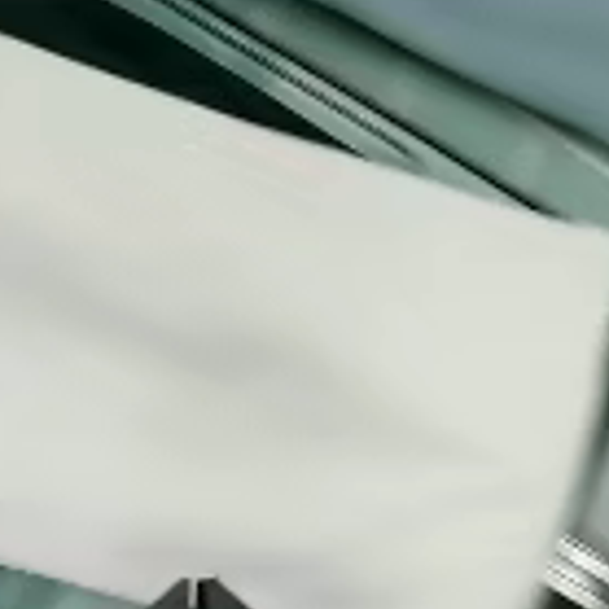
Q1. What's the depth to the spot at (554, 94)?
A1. Approximately 0.42 metres.

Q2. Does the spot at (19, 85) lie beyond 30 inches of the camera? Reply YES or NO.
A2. NO.

